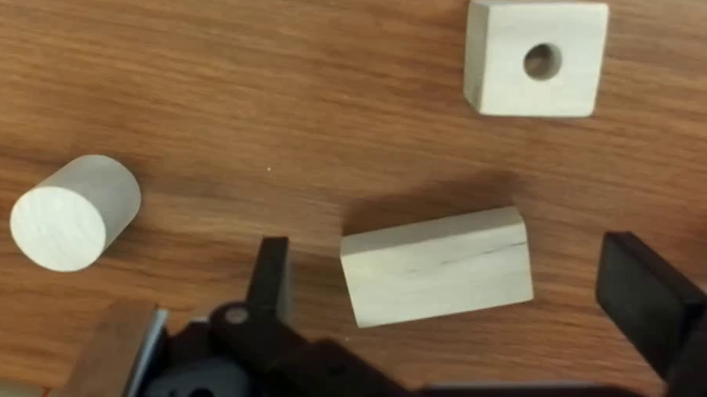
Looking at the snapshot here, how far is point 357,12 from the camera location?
178 mm

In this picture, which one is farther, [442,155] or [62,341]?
[62,341]

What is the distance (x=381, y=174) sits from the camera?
0.198 meters

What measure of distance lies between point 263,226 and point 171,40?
0.070m

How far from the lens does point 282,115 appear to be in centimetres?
19.1

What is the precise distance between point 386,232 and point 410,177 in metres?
0.021

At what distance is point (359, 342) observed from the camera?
225 millimetres

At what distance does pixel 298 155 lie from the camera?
7.71 inches

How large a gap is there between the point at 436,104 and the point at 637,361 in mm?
132

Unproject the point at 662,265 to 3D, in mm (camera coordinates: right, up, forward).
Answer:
(72, -16, 134)

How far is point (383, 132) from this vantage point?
7.55 inches

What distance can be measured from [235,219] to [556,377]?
140 mm

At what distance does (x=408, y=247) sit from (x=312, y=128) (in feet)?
0.168

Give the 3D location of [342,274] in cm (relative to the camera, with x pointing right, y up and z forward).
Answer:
(-0.4, -2.8, 21.3)

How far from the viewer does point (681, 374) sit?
8.7 cm

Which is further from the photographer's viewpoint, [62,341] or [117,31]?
[62,341]

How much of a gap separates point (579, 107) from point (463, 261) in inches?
2.40

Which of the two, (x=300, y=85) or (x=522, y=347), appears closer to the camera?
(x=300, y=85)

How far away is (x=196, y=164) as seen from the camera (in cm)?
19.9

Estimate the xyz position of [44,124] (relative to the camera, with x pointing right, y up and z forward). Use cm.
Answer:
(-10.6, 2.6, 19.5)

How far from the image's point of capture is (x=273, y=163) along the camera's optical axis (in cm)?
19.7
